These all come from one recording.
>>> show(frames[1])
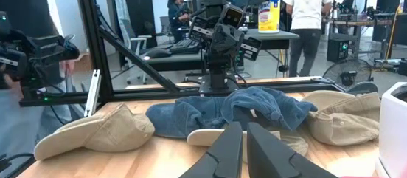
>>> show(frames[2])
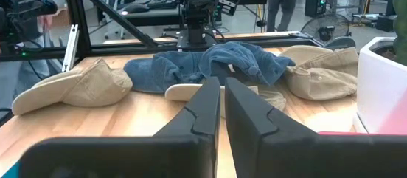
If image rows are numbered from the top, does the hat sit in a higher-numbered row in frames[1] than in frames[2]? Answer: yes
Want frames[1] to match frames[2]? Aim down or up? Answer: down
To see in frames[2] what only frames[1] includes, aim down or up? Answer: up
